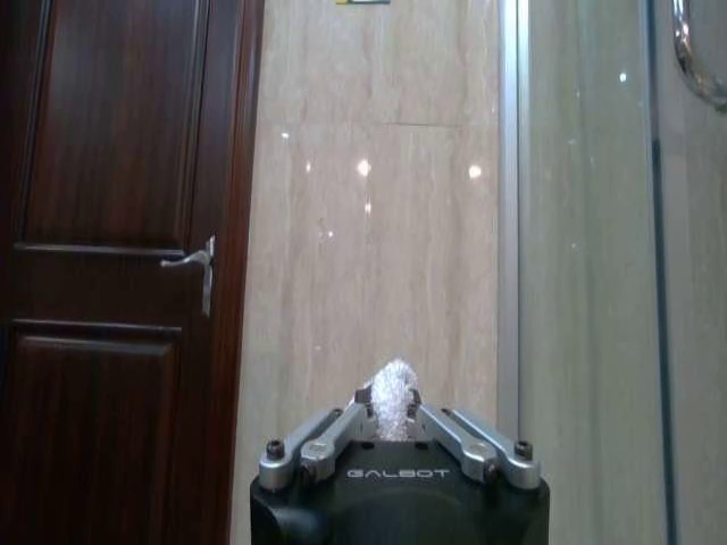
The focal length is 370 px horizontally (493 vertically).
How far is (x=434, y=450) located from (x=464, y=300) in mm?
603

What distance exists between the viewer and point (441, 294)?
73.1 centimetres

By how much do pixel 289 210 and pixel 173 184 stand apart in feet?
1.115

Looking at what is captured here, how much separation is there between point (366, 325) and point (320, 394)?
0.441ft

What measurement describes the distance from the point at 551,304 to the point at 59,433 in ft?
3.594

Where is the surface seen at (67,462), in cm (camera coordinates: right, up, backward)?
(-69.5, -31.9, -83.5)

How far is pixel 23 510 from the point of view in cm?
82.9

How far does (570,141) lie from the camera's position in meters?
0.745

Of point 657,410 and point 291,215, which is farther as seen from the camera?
point 291,215

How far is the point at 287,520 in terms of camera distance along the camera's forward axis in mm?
114

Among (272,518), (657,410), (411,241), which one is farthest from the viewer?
(411,241)

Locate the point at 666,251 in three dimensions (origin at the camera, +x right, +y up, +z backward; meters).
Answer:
(0.264, 0.017, -0.330)

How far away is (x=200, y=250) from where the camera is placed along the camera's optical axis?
86.8 centimetres

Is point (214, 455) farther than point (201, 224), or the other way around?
point (201, 224)

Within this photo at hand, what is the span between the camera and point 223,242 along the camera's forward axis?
0.751 meters

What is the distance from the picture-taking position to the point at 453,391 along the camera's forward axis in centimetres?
70.7

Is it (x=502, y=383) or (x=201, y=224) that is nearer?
(x=502, y=383)

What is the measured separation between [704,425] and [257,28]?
0.863 m

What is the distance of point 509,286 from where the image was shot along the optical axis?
0.695 m

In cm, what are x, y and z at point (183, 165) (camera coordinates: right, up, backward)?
(-45.5, 20.5, -89.3)

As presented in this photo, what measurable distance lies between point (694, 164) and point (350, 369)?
0.555 metres

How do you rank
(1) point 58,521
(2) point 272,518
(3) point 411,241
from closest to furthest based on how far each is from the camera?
(2) point 272,518, (3) point 411,241, (1) point 58,521

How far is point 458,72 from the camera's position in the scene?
0.780 meters
